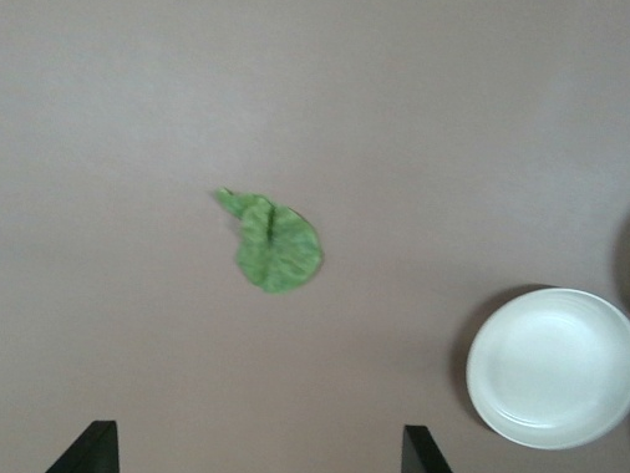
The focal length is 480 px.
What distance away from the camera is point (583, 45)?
1.834ft

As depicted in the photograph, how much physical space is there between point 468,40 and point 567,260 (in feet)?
0.913

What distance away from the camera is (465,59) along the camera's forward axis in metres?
0.562

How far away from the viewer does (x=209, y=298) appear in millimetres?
593

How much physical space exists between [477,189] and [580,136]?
127mm

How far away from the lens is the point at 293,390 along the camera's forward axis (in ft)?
1.974

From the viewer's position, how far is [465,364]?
1.947 ft

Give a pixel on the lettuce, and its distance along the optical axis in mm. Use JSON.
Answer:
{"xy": [273, 242], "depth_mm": 578}

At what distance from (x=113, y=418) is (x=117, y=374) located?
63mm

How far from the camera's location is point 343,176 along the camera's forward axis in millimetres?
577

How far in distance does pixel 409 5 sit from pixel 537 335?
0.408 m

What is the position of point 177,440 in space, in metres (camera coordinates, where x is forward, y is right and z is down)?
(0.611, -0.182, 0.268)

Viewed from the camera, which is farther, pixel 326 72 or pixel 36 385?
pixel 36 385

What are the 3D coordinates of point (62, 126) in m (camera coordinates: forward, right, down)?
(0.577, -0.306, -0.134)

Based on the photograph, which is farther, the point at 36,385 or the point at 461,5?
the point at 36,385

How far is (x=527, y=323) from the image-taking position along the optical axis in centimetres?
57.6

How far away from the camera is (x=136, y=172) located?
581mm
